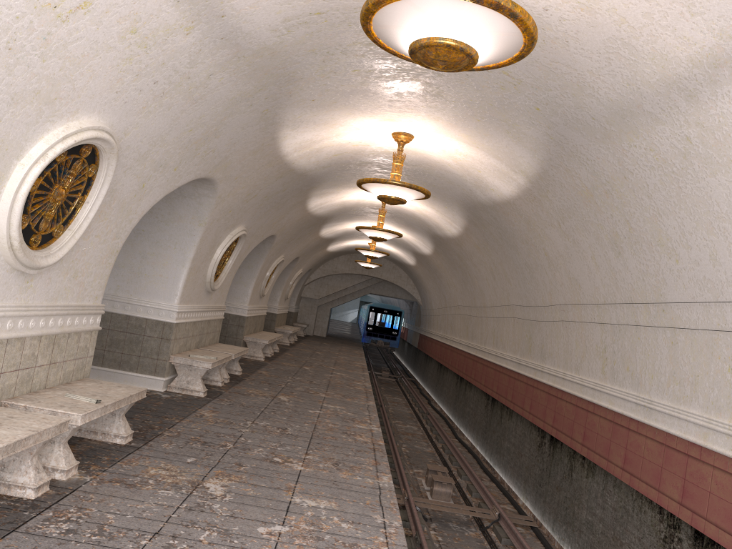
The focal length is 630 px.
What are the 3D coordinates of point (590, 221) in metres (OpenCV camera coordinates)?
(2.52, -0.60, 7.11)

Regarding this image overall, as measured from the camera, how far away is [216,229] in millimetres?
9329

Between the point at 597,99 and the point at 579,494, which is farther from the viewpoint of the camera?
the point at 579,494

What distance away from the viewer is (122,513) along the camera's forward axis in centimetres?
425

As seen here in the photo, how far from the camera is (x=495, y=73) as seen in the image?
581cm

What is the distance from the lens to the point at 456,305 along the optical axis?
18.5 metres

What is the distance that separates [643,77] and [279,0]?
268 centimetres

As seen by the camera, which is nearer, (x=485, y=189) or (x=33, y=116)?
(x=33, y=116)

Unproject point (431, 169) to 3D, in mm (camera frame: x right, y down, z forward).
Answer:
(1030, -1649, 9984)

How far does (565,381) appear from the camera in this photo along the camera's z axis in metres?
8.90

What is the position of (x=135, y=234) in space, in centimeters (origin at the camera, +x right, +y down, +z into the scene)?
(-323, -57, 888)

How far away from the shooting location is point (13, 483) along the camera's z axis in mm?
4229

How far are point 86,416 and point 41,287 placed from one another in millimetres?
1087

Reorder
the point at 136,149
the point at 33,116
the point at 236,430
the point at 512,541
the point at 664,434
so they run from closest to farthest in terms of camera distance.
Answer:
the point at 33,116 < the point at 136,149 < the point at 664,434 < the point at 236,430 < the point at 512,541

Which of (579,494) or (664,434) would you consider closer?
(664,434)

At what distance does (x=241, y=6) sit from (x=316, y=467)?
4.23 metres

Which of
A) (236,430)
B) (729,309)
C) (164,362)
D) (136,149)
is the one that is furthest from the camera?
(164,362)

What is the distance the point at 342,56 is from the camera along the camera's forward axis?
19.1ft

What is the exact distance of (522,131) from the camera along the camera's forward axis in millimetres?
6753

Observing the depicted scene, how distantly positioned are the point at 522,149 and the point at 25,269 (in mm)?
5176

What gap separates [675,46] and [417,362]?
25.0m

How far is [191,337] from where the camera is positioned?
1010cm

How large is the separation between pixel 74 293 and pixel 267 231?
7147 millimetres
